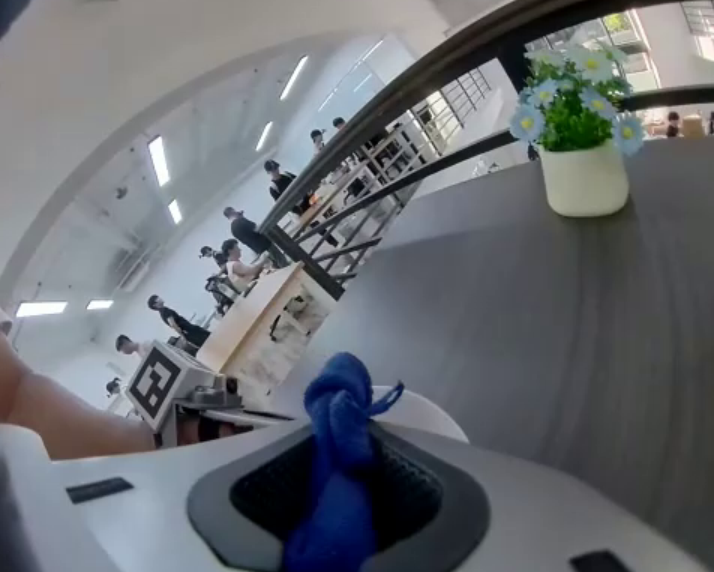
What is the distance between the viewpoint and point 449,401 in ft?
0.629

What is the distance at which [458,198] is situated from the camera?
1.441 feet

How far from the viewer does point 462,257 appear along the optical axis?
314mm

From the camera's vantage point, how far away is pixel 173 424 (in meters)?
0.132

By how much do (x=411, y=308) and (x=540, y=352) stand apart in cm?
17.6

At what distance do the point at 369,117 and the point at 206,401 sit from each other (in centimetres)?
69.3

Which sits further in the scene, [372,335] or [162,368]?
[372,335]

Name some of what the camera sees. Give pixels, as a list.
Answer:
- cloth (333, 509)

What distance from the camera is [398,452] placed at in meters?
0.071

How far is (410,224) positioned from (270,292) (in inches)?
32.00

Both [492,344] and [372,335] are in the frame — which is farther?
[372,335]

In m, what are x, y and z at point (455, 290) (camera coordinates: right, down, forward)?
(0.127, 0.004, 0.283)

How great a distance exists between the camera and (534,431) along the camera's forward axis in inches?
4.96

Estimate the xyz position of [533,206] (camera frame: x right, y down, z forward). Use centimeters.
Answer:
(25.4, -12.0, 28.0)

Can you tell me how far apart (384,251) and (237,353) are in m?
0.747

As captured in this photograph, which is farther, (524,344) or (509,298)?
(509,298)

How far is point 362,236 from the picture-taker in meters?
2.362

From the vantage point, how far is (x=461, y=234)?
35.2 centimetres
